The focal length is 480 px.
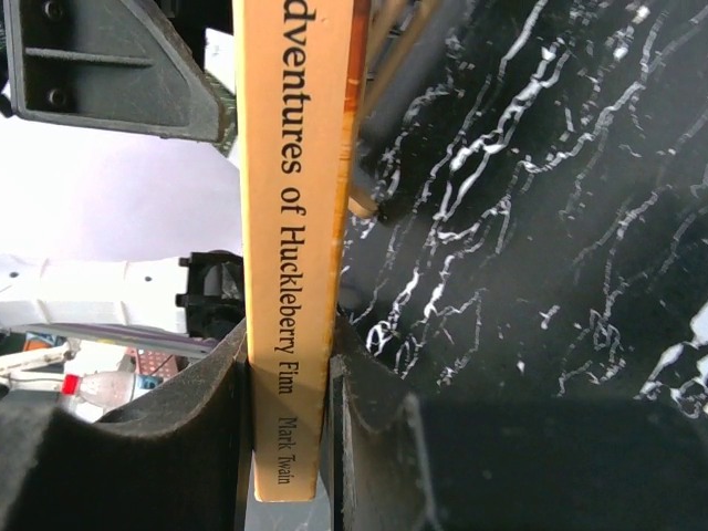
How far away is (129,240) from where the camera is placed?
2.415 ft

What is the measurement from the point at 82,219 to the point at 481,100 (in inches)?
23.39

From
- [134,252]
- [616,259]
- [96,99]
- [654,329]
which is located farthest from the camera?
[134,252]

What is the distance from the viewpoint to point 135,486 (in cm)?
4.9

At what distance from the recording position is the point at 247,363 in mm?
110

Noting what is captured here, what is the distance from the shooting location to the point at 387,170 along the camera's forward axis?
490 millimetres

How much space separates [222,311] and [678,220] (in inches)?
13.99

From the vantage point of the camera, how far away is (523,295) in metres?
0.311

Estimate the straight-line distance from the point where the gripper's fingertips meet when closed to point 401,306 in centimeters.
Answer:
27.4

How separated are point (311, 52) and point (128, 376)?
0.817 metres

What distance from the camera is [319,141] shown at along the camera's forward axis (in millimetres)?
81

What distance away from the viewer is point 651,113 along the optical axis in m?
0.272

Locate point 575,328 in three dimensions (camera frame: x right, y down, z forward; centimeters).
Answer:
(12.3, 3.5, 27.7)

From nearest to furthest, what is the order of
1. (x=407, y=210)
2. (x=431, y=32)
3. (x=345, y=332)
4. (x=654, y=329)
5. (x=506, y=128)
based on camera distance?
(x=345, y=332) → (x=654, y=329) → (x=506, y=128) → (x=407, y=210) → (x=431, y=32)

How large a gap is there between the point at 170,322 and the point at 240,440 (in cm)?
37.3

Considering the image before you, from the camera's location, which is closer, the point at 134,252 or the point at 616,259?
the point at 616,259

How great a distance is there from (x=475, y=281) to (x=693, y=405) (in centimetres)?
15.2

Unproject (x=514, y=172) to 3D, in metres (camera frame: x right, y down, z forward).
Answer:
(0.112, -0.065, 0.345)

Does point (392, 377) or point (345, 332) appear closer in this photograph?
point (392, 377)

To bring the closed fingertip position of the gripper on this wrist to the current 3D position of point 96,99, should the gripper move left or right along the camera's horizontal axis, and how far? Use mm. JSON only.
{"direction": "left", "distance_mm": 74}

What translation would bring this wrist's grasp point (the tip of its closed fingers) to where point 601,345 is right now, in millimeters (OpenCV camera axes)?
(150, 23, 115)

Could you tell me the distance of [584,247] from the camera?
0.936 feet

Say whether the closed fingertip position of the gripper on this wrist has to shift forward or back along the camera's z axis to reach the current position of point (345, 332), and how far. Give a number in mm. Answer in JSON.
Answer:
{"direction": "back", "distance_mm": 26}

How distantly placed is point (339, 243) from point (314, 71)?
32 mm

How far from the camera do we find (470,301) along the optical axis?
0.349 m

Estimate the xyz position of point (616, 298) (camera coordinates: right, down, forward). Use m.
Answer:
(0.137, 0.017, 0.262)

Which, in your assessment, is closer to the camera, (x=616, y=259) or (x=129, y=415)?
(x=129, y=415)
